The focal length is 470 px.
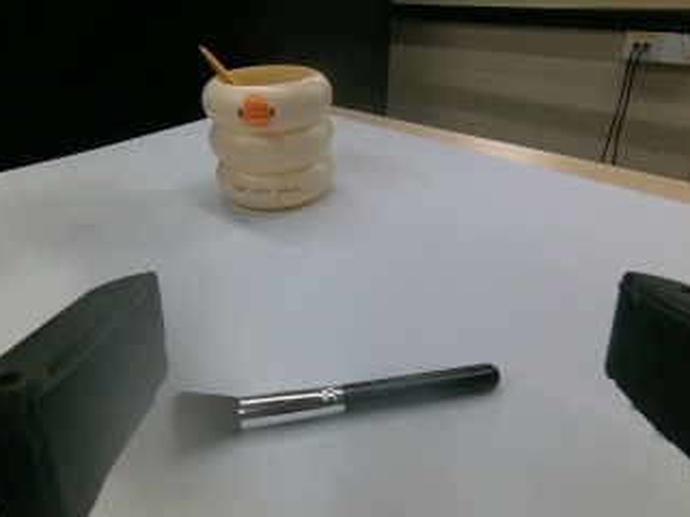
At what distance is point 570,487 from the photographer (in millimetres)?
174

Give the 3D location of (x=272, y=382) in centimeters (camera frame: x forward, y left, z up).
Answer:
(22.4, 3.5, -6.0)

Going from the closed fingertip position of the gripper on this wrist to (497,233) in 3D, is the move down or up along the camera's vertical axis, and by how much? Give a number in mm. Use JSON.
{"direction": "up", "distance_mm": 26}

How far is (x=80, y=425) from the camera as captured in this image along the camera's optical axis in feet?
0.213

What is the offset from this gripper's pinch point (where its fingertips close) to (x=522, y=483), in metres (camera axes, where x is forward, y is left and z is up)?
(0.064, -0.059, -0.077)

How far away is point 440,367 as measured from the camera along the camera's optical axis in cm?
22.9

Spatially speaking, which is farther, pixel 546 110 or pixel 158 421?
pixel 546 110

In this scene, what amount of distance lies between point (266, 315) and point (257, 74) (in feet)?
0.757

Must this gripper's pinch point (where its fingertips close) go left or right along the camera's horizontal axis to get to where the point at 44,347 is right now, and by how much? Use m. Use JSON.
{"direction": "left", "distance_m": 0.051}

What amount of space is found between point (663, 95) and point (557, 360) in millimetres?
1321

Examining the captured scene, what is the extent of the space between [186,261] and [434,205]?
0.194 meters

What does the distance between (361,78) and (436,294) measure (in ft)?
3.885

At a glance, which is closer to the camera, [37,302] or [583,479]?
[583,479]

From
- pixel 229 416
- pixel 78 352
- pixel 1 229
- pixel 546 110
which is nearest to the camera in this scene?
pixel 78 352

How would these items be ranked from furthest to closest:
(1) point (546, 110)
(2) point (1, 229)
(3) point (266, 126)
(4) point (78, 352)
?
(1) point (546, 110)
(2) point (1, 229)
(3) point (266, 126)
(4) point (78, 352)

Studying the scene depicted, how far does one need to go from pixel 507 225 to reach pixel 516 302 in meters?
0.094

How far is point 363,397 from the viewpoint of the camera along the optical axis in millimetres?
204

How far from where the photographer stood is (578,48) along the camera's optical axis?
1.294 metres

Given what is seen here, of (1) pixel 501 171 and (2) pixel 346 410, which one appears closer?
(2) pixel 346 410

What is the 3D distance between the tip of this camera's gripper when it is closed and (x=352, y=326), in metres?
0.148

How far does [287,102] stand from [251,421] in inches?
8.93

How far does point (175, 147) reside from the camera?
0.531m

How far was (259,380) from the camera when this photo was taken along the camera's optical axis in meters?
0.227

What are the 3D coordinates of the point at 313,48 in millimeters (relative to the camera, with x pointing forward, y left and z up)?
(1147, 77, 518)

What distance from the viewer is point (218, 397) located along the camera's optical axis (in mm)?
205

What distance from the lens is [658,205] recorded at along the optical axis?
0.360 meters

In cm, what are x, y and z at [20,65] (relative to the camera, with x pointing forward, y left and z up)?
(69.4, 48.7, 29.0)
